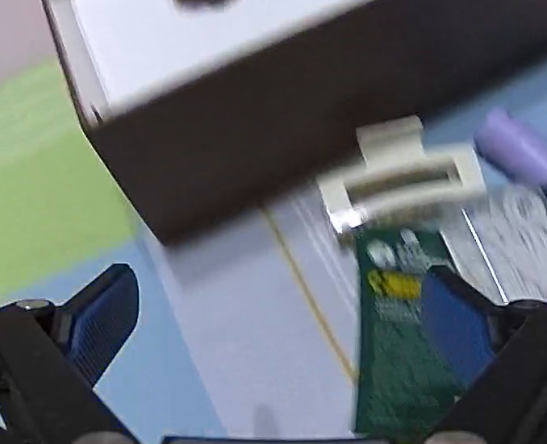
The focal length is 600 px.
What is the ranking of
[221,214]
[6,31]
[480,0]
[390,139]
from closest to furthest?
[480,0], [390,139], [221,214], [6,31]

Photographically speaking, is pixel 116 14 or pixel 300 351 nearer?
pixel 300 351

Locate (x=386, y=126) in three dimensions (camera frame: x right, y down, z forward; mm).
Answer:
(65, -54, 341)

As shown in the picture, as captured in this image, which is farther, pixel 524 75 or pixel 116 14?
pixel 116 14

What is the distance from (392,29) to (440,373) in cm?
16.4

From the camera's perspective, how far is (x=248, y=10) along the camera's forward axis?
40.7cm

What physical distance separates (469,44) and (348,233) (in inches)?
4.94

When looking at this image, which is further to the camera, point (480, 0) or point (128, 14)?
point (128, 14)

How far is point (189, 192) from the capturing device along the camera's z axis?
30.7cm

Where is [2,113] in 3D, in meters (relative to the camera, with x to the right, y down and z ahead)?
(-0.197, -0.074, 0.399)

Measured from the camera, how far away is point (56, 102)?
396mm

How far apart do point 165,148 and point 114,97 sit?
142 mm

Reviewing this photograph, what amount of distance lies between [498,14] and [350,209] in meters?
0.135

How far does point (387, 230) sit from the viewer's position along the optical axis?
0.994 ft

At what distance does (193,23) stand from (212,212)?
15.5 cm

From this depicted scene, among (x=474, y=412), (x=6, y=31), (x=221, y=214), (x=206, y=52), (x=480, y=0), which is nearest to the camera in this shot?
(x=474, y=412)

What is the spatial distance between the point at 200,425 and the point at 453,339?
0.687 feet

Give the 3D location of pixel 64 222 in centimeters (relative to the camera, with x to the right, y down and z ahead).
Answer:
(-12.8, 0.3, 35.5)

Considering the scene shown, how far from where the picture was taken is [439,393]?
0.265m

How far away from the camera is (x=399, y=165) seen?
0.312 meters

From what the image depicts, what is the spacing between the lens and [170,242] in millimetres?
341

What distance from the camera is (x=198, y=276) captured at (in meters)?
0.331

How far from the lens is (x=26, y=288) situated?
339 millimetres
